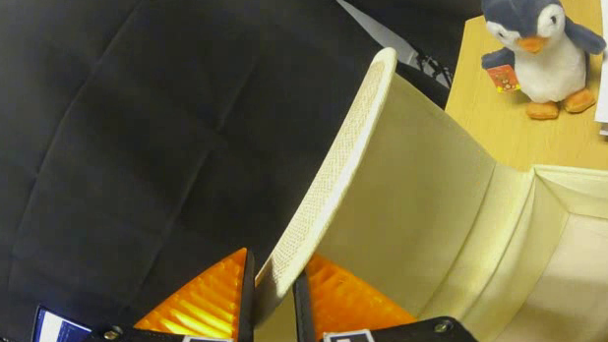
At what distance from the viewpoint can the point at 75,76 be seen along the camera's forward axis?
599 mm

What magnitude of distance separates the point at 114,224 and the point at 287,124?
1.730 feet

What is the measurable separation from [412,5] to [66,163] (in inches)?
39.86

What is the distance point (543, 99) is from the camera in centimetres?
35.4

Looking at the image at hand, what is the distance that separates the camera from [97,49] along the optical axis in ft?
2.001

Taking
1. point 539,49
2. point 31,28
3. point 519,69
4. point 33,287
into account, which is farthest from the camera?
point 33,287

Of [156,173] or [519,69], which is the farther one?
[156,173]

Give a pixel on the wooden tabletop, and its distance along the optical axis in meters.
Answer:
[496, 120], 0.481 meters

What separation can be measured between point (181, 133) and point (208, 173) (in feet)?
0.421

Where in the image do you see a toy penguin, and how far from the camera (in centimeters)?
(537,45), 26.6 centimeters

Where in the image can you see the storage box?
[574,269]

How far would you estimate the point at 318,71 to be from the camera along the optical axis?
0.827 metres

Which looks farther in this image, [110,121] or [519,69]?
[110,121]

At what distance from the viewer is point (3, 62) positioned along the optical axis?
502mm

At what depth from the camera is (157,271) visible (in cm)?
73.6

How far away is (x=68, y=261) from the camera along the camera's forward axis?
0.648m

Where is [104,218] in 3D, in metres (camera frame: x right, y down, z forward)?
(-0.475, 0.152, 0.675)

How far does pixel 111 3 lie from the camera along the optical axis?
23.50 inches

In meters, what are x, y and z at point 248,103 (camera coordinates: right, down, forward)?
(-0.136, -0.188, 0.768)

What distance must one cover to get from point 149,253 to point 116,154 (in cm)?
29.3
